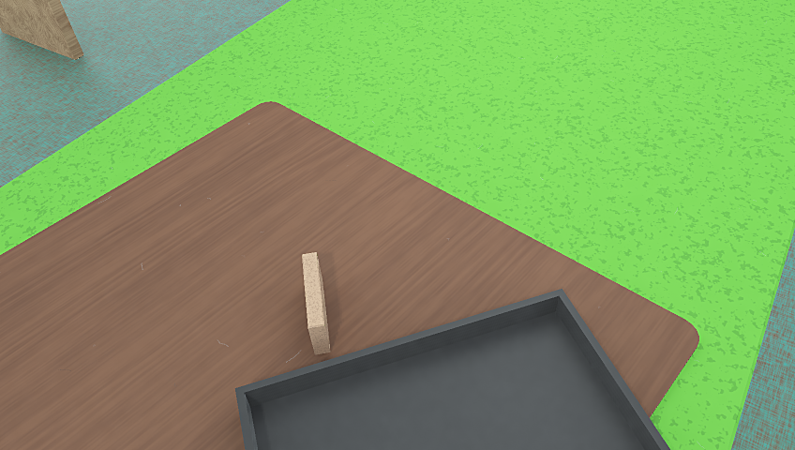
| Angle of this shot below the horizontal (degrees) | 45 |
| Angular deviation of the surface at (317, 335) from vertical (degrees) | 0 |
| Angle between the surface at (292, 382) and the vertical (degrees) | 1 |
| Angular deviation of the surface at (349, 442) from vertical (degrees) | 90 |
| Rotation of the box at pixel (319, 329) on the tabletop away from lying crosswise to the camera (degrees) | 80 |
